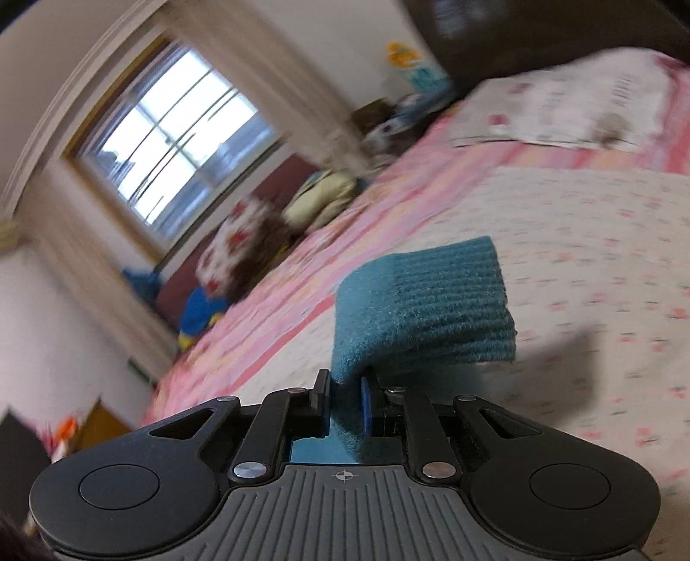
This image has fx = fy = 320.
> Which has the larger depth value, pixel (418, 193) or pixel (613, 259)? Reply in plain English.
Given pixel (418, 193) and pixel (613, 259), the farther one from the lens is pixel (418, 193).
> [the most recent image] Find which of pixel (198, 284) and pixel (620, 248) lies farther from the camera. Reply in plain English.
Comparing pixel (198, 284) with pixel (620, 248), the object at greater depth is pixel (198, 284).
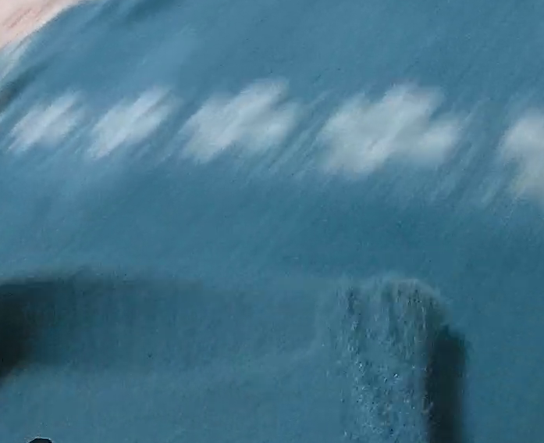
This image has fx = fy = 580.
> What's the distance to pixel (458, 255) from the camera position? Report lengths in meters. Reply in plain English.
From the lens, pixel (458, 255) is about 0.18 m away.
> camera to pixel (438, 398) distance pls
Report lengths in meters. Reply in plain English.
Pixel (438, 398) has a depth from the camera of 0.16 m.
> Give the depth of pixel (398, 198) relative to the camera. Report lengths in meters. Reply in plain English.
The camera sees pixel (398, 198) at a depth of 0.20 m.
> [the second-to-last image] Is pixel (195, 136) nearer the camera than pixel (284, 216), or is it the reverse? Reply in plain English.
In the depth comparison of pixel (195, 136) and pixel (284, 216), the closer one is pixel (284, 216).
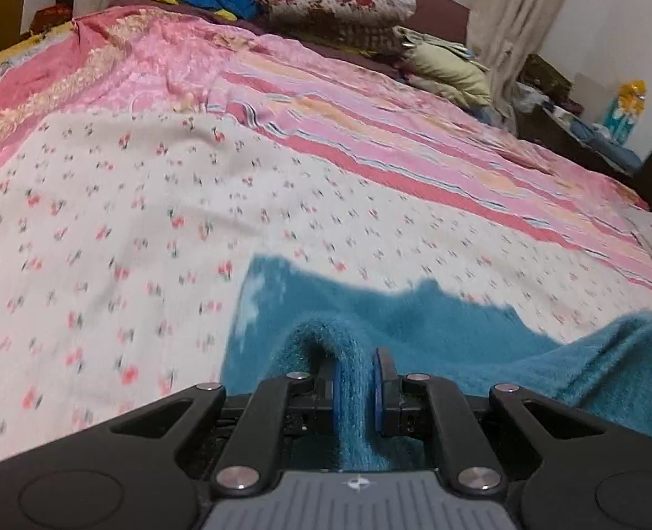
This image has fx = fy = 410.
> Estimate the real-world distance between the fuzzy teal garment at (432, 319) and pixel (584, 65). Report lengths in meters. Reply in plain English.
Straight-line distance, the fuzzy teal garment at (432, 319) to pixel (584, 65): 2.29 m.
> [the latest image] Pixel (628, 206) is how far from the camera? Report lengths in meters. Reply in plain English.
From where the picture was taken, pixel (628, 206) is about 1.01 m away.
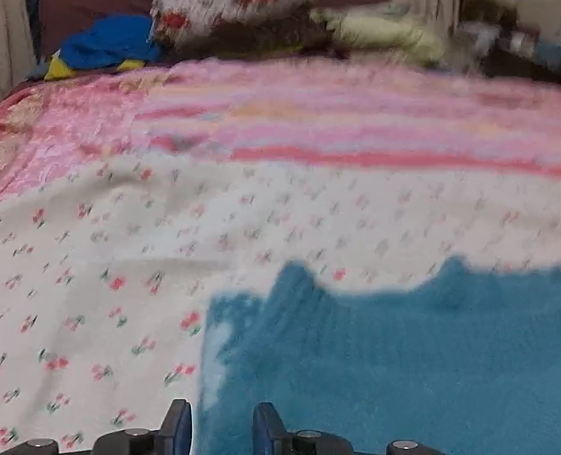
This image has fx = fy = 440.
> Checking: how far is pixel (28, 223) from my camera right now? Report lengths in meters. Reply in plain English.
In camera coordinates, pixel (28, 223) has a depth of 0.38 m.
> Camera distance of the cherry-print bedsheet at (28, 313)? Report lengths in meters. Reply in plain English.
The cherry-print bedsheet at (28, 313) is at a depth of 0.27 m.
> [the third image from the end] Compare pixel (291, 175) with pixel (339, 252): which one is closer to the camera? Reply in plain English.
Out of pixel (291, 175) and pixel (339, 252), closest to the camera is pixel (339, 252).
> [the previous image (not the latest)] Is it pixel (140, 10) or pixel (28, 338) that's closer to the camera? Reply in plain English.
Of pixel (140, 10) and pixel (28, 338), the camera is closer to pixel (28, 338).
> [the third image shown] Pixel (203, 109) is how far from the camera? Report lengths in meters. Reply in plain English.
Pixel (203, 109) has a depth from the camera of 0.53 m.
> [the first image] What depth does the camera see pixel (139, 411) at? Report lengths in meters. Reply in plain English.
The image puts pixel (139, 411) at a depth of 1.98 m.
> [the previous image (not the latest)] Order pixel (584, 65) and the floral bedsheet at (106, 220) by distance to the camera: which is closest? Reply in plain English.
Of the two, pixel (584, 65) and the floral bedsheet at (106, 220), the one nearest the camera is the floral bedsheet at (106, 220).
